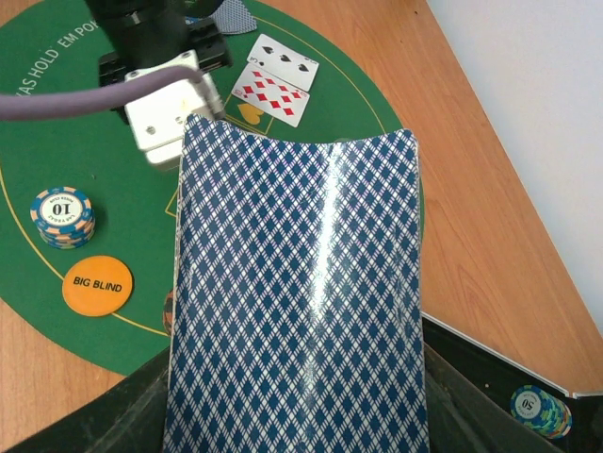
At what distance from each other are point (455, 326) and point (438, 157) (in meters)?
0.236

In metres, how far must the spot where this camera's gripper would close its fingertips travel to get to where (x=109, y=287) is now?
0.248

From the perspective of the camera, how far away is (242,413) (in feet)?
0.227

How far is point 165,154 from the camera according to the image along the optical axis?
24.2 cm

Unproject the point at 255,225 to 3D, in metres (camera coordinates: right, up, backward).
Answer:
(-0.010, 0.000, -0.080)

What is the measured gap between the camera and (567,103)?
511 mm

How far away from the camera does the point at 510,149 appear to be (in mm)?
594

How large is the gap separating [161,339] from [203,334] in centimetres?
24.8

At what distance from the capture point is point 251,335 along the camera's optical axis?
7.4 cm

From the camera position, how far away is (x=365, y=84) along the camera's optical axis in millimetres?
520

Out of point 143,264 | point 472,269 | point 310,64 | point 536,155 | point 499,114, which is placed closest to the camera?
point 143,264

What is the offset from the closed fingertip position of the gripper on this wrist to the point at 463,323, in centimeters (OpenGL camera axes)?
(18.1, -7.8, -31.7)

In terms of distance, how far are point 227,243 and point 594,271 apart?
60.1 cm

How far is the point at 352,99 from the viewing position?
49.6 cm

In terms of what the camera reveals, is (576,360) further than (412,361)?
Yes

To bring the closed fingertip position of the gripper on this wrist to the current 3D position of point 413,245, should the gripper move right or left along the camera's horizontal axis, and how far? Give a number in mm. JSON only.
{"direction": "right", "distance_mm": 23}

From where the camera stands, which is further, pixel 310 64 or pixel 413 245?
pixel 310 64

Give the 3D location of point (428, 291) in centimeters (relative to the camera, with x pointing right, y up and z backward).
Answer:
(14.3, -7.5, -41.4)

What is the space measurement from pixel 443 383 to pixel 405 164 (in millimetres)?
49

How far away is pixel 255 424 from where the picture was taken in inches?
2.73

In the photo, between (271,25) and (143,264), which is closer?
(143,264)

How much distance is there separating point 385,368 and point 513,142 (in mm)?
627

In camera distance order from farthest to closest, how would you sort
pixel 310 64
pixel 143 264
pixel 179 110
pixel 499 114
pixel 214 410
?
pixel 499 114 → pixel 310 64 → pixel 143 264 → pixel 179 110 → pixel 214 410

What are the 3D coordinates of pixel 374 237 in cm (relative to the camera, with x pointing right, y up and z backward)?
(1.6, -0.3, -8.2)

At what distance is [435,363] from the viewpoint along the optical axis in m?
0.073

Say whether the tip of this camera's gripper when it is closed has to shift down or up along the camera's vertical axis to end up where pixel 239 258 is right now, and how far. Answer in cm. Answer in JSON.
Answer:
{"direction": "up", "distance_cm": 2.6}

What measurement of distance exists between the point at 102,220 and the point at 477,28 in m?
0.655
